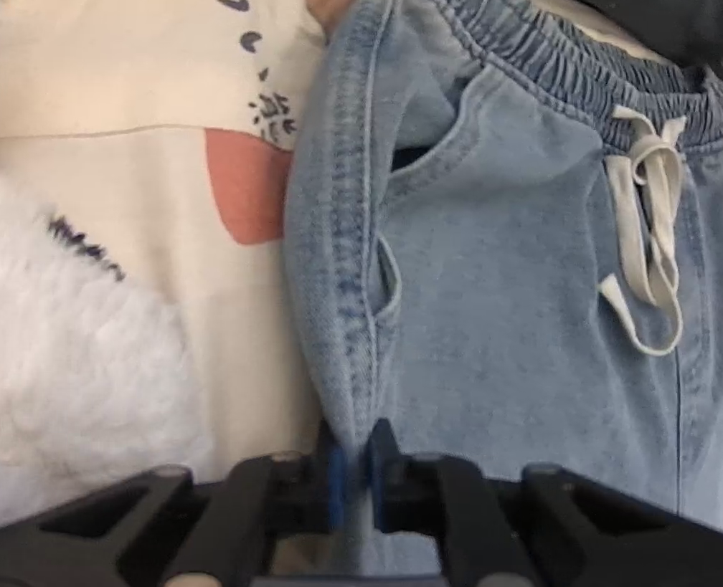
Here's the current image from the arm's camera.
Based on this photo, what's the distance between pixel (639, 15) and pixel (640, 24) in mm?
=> 12 millimeters
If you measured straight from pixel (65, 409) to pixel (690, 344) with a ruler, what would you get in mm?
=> 311 millimeters
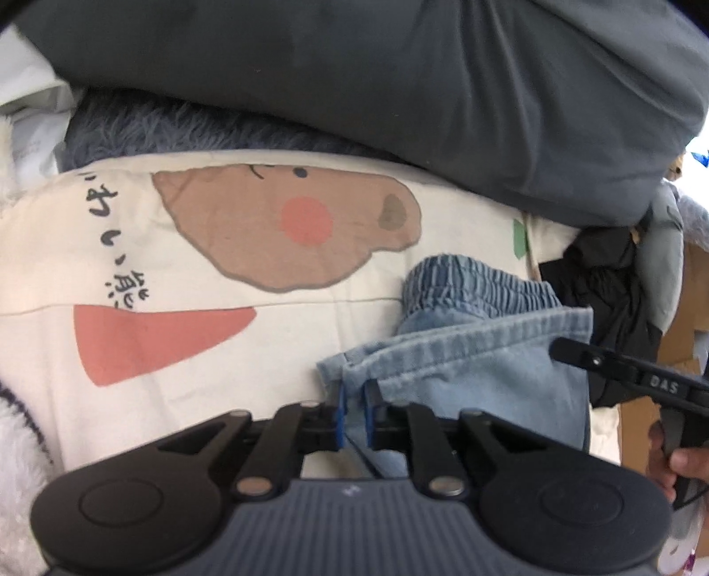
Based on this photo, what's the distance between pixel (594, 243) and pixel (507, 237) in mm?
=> 133 millimeters
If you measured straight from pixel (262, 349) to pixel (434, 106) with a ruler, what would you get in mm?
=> 210 millimeters
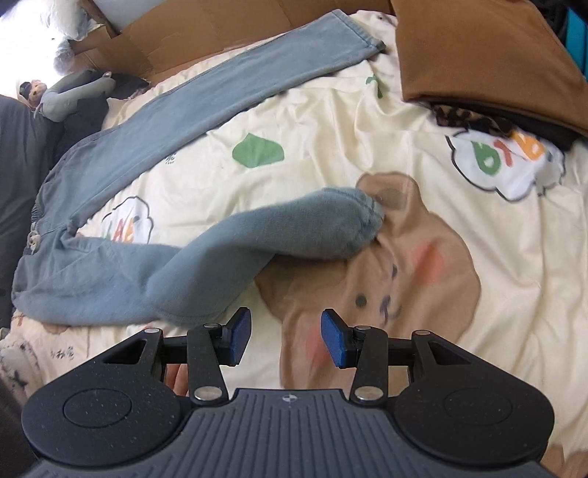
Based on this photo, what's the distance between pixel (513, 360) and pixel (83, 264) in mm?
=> 573 millimeters
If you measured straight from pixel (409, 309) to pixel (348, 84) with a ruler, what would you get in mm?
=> 297 millimeters
